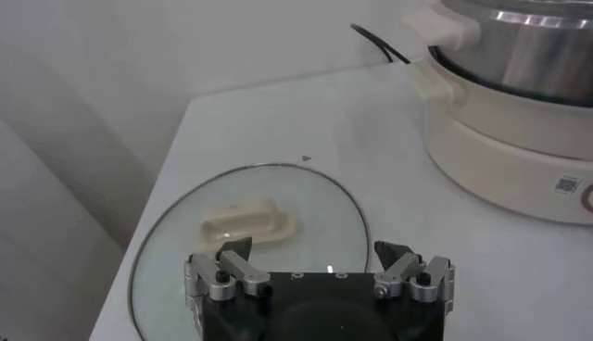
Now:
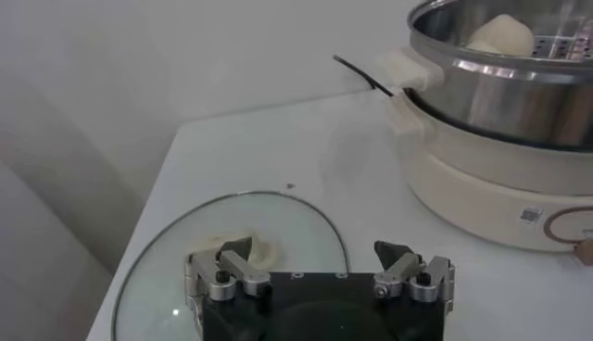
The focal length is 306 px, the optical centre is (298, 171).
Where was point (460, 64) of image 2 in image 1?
[498, 16]
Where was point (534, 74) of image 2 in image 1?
[585, 22]
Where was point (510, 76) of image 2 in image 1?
[557, 25]
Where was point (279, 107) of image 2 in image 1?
[292, 80]
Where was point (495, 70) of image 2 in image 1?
[539, 20]
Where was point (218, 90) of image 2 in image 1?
[230, 62]
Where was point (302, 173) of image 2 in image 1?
[318, 146]
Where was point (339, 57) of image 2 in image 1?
[357, 26]
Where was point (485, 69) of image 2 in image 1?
[528, 19]
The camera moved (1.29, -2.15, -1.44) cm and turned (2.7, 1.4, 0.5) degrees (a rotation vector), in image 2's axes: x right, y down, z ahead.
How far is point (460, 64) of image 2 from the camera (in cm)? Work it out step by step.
Same point in image 1: (498, 16)
Lens distortion: small
Corrected for the turn = (498, 16) rotated by (-2.7, -1.4, -0.5) degrees = (482, 34)
Parallax in y = 34 - 64 = -30 px
Pixels from centre = 34 - 171 = -137 px
Depth = (focal length * move down - pixels from centre * move ahead) / parallax = (306 * (-2.15) - (-137) * (-1.44)) / (-30) = (-657.9 - 197.28) / (-30) = -855.18 / (-30) = 28.5 cm
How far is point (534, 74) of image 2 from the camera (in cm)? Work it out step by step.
Same point in image 1: (585, 22)
Lens distortion: small
Corrected for the turn = (585, 22) rotated by (-2.7, -1.4, -0.5) degrees = (564, 40)
Parallax in y = 40 - 74 = -34 px
Pixels from centre = 40 - 171 = -131 px
Depth = (focal length * move down - pixels from centre * move ahead) / parallax = (306 * (-2.15) - (-131) * (-1.44)) / (-34) = (-657.9 - 188.64) / (-34) = -846.54 / (-34) = 24.9 cm
